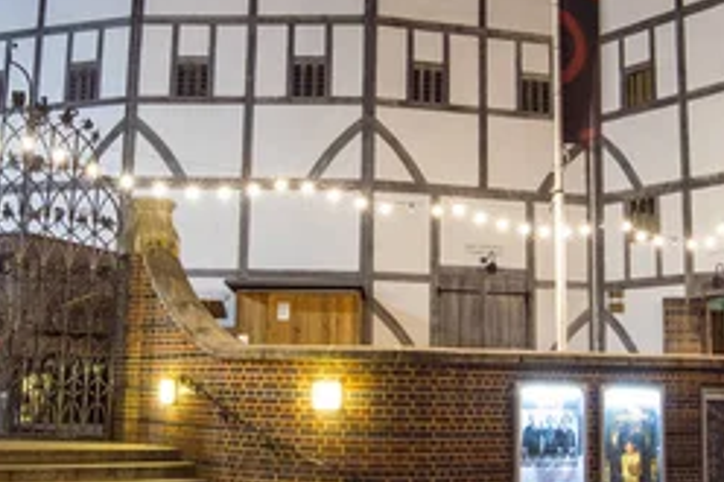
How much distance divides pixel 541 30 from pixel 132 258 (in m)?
11.0

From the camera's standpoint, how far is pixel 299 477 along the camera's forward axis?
30.0 feet

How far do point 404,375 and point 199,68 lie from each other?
11.0m

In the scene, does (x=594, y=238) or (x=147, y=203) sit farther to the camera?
(x=594, y=238)

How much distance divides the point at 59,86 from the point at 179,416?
10.6 m

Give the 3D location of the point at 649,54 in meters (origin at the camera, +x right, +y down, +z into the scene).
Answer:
(5.28, -3.44, 18.95)

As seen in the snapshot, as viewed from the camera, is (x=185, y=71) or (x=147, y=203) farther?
(x=185, y=71)

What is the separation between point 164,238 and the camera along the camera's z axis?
1142 cm

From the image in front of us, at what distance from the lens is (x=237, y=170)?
18.2 meters

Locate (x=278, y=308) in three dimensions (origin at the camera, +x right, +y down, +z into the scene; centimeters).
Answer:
(-145, 116, 1806)

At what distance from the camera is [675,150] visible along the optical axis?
1819 cm

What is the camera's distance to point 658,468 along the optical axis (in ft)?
33.9

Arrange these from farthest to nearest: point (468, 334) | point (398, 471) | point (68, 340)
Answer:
point (468, 334)
point (68, 340)
point (398, 471)

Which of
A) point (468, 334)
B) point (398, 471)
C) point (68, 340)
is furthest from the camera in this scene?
point (468, 334)

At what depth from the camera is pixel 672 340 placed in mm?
17756

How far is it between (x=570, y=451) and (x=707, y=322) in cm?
870

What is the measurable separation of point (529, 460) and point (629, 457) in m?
1.23

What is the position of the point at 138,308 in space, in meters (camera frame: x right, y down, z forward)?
(-2.41, 0.72, 11.15)

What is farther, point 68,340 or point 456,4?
point 456,4

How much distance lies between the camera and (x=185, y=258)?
18.1 metres

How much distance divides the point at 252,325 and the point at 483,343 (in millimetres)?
4084

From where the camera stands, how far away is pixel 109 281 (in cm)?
1153

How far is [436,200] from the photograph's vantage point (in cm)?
1851
